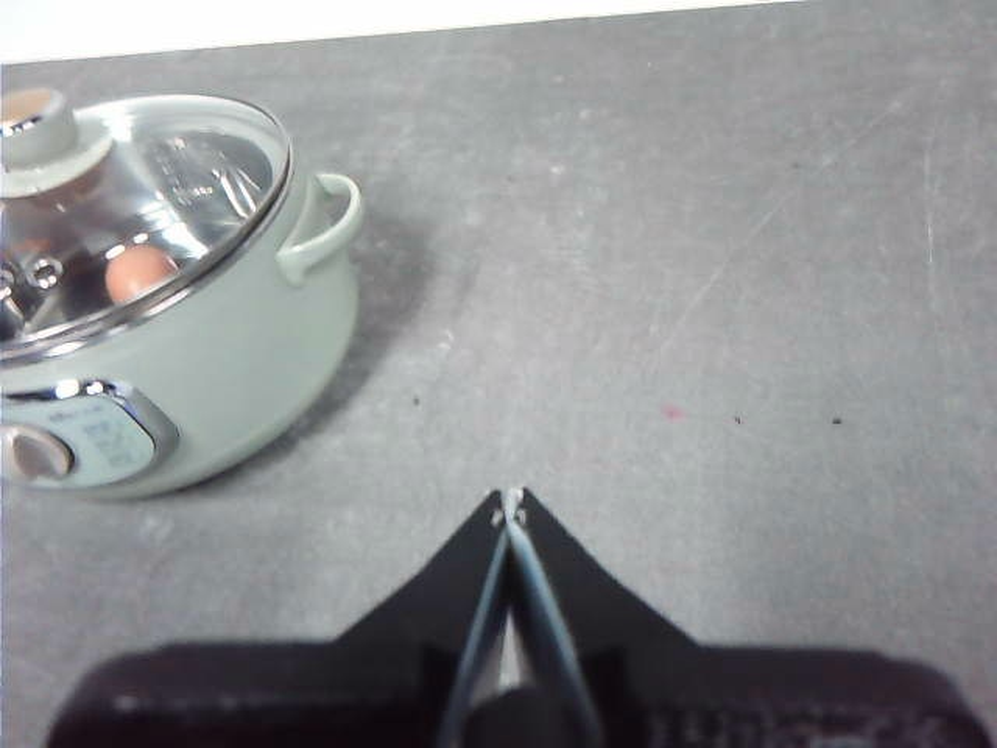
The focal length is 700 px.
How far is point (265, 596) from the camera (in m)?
0.374
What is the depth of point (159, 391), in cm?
35.0
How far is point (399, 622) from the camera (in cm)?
8.2
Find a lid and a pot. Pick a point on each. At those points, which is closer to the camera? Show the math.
Lid: pixel (173, 187), depth ≈ 47.7 cm
Pot: pixel (204, 359), depth ≈ 35.4 cm
Depths: 35.4 < 47.7
Answer: pot
